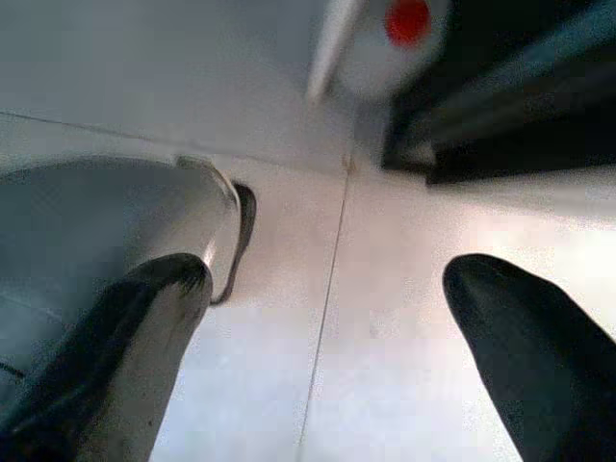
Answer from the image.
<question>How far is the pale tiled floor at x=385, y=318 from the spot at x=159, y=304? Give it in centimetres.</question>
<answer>65.2 cm</answer>
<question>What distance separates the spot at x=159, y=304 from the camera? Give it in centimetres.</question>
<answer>7.3 cm</answer>
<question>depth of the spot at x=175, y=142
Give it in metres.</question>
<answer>0.608 m</answer>
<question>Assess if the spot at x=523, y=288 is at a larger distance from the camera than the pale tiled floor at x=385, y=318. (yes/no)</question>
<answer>no</answer>
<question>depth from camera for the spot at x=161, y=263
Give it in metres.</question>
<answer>0.093 m</answer>
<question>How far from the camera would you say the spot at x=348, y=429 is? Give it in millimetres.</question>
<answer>696 mm</answer>
